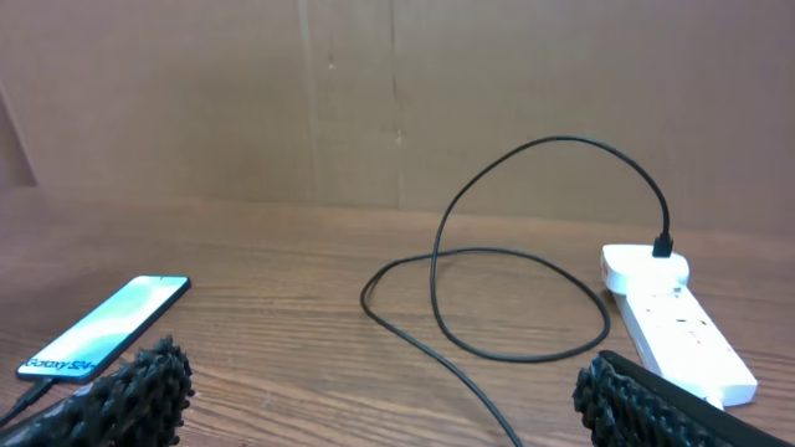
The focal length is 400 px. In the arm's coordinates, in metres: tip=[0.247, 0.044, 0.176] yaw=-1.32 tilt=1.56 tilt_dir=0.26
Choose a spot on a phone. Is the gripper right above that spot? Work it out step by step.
Phone: pixel (76, 358)
Where the gripper would land: below the picture
Gap right in the picture ≈ -0.301 m
Gap up in the picture ≈ 0.202 m
Picture right, in the arm's axes = (cos(yaw), sin(yaw)) = (cos(-1.32), sin(-1.32)) = (0.248, -0.969)
Picture up, in the arm's axes = (-sin(yaw), cos(yaw)) = (0.969, 0.248)
Move = gap right × picture right + gap up × picture up = -0.301 × (0.248, -0.969) + 0.202 × (0.969, 0.248) = (0.121, 0.342) m
New position = tip + move = (0.247, 0.044) + (0.121, 0.342) = (0.368, 0.386) m
Distance to move = √(0.121² + 0.342²) = 0.363 m
Lined up (within 0.02 m)? 0.363 ≥ 0.02, so no
